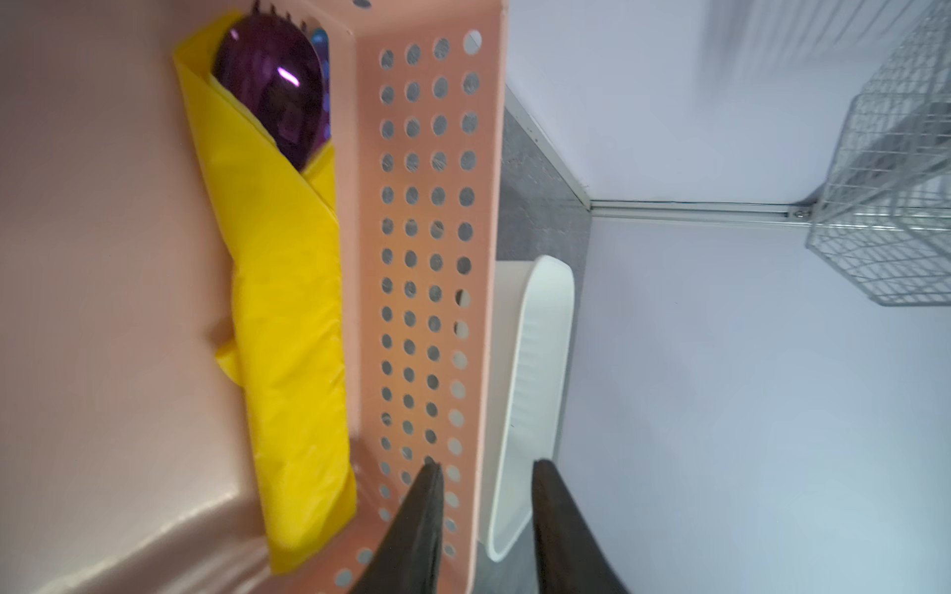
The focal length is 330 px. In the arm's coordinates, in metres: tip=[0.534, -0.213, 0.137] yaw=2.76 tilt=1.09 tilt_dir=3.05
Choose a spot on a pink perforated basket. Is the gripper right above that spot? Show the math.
Pink perforated basket: at (417, 54)
Spot straight below the gripper: (280, 402)
Gap right in the picture ~ 0.061 m
Gap up in the picture ~ 0.135 m
Picture right, in the arm's axes = (cos(yaw), sin(yaw)) = (cos(2.76), sin(2.76)) = (-0.928, 0.372)
Picture up, in the arm's axes = (-sin(yaw), cos(yaw)) = (-0.372, -0.928)
Move = gap right * picture right + gap up * picture up = 0.061 * (-0.928, 0.372) + 0.135 * (-0.372, -0.928) = (-0.107, -0.103) m
New position = tip + move = (0.534, -0.213) + (-0.107, -0.103) = (0.427, -0.316) m
Length of the move = sqrt((-0.107)**2 + (-0.103)**2) = 0.149 m
Lined up (within 0.02 m)? 0.149 >= 0.02, so no
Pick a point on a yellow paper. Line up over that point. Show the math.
Yellow paper: at (282, 357)
Spot straight below the gripper: (280, 402)
Gap right in the picture ~ 0.003 m
Gap up in the picture ~ 0.017 m
Picture right, in the arm's axes = (cos(yaw), sin(yaw)) = (cos(2.76), sin(2.76)) = (-0.928, 0.372)
Picture up, in the arm's axes = (-sin(yaw), cos(yaw)) = (-0.372, -0.928)
Move = gap right * picture right + gap up * picture up = 0.003 * (-0.928, 0.372) + 0.017 * (-0.372, -0.928) = (-0.009, -0.015) m
New position = tip + move = (0.534, -0.213) + (-0.009, -0.015) = (0.525, -0.228) m
Length of the move = sqrt((-0.009)**2 + (-0.015)**2) = 0.017 m
Lined up to begin with (within 0.02 m)? 0.017 < 0.02, so yes
